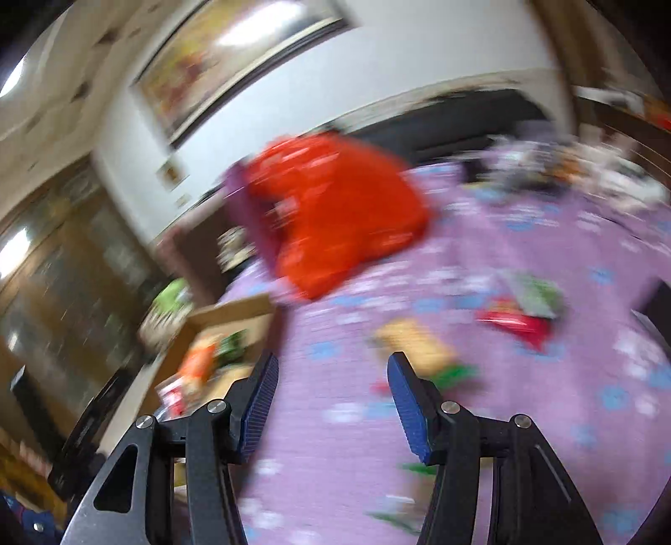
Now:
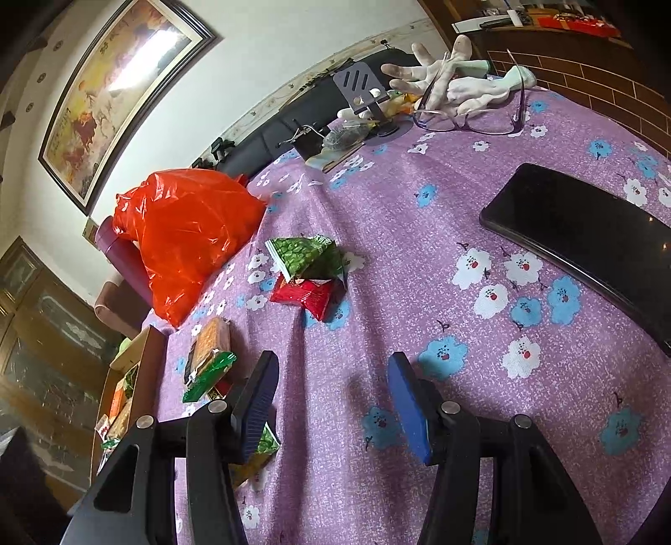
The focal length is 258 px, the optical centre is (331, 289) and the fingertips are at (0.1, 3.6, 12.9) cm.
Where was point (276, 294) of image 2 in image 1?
[490, 316]
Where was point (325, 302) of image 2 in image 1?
[542, 338]
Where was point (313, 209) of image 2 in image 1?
[506, 245]
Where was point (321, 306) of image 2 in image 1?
[538, 340]
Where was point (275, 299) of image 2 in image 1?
[488, 320]
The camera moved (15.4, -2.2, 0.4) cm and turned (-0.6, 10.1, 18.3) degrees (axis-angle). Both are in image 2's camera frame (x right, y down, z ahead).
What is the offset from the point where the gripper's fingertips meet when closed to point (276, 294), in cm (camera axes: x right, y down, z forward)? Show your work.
Same point in image 1: (490, 316)
Lens distortion: too large to triangulate
Depth by eye ≈ 21.2 cm
Right of the camera = (x - centre x) * depth / focal length = (276 - 331) * 21.2 / 258 = -4.5 cm
Down from the camera = (y - centre y) * depth / focal length = (294 - 289) * 21.2 / 258 = 0.4 cm
Offset = (right, down, depth) - fingertips = (-4.5, 0.4, 21.2) - (0.1, 3.6, 12.9) = (-4.6, -3.2, 8.3) cm
Between the fingers? no
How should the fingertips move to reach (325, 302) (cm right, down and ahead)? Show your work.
Same point in image 1: (542, 338)
Lens distortion: too large to triangulate
Depth by eye ≈ 18.0 cm
Right of the camera = (x - centre x) * depth / focal length = (325 - 331) * 18.0 / 258 = -0.4 cm
Down from the camera = (y - centre y) * depth / focal length = (302 - 289) * 18.0 / 258 = 0.9 cm
Offset = (right, down, depth) - fingertips = (-0.4, 0.9, 18.0) - (0.1, 3.6, 12.9) = (-0.5, -2.7, 5.1) cm
Between the fingers? no
